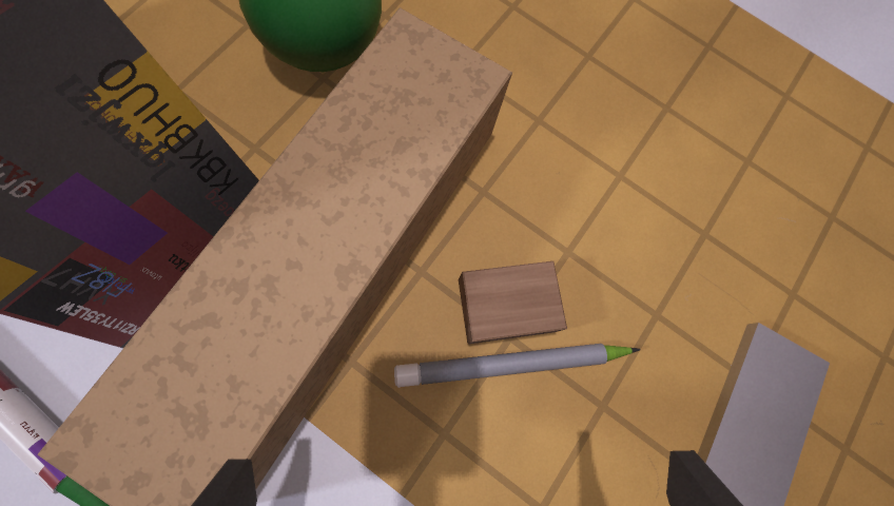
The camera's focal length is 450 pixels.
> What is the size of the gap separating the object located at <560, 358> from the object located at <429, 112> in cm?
1.9
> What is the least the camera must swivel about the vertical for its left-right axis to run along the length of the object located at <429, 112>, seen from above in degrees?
58
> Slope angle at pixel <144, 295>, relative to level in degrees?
77
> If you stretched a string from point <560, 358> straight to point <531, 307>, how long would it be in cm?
2.4
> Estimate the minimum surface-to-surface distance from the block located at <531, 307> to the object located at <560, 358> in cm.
0.5
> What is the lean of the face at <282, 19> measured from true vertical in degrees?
27
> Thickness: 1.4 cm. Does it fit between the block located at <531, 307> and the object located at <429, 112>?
Yes
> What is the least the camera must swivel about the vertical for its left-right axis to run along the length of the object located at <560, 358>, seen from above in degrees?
6
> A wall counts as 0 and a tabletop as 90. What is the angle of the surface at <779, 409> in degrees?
90
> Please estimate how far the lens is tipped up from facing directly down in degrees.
15
